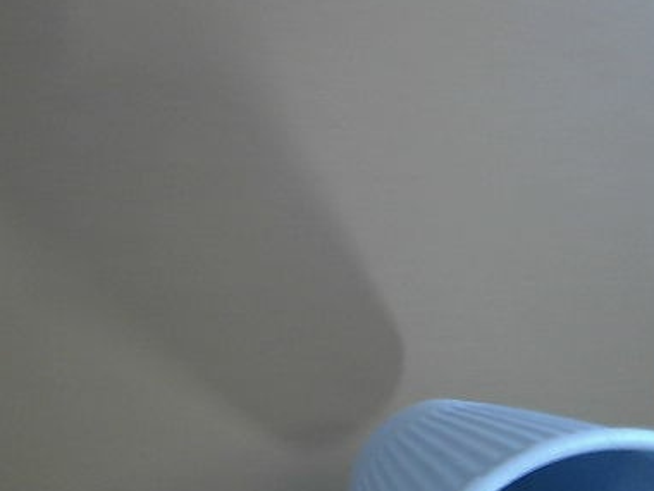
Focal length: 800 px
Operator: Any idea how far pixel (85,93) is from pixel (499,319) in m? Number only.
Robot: 0.162
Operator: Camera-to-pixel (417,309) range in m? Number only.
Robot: 0.283
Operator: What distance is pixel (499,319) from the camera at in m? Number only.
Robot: 0.291
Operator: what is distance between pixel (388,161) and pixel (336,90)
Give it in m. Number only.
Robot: 0.030
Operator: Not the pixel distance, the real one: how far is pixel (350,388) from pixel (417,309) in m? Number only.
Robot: 0.036
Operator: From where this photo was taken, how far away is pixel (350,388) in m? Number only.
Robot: 0.283
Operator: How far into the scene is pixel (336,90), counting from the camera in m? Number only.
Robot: 0.262
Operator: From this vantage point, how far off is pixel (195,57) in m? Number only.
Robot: 0.250
